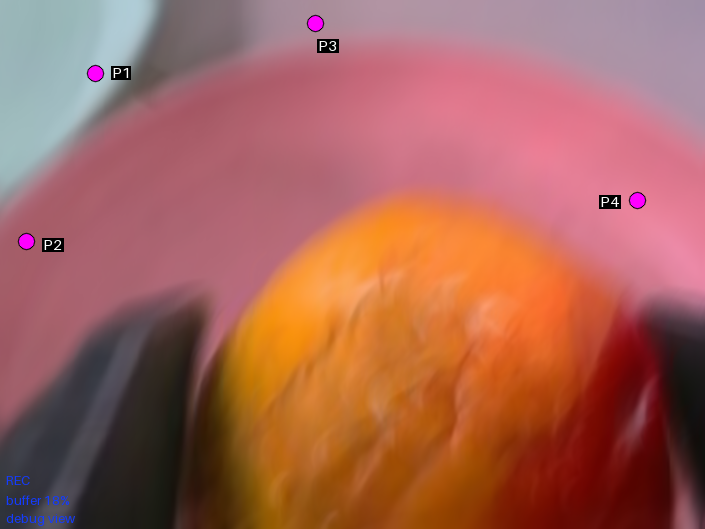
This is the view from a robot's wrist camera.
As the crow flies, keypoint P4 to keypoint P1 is 6 in.
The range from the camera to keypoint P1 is 8 in.
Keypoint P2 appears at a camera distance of 6 in.
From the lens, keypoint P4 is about 7 in away.
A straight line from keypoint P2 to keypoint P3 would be 4 in long.
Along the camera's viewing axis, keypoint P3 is 8 in out.
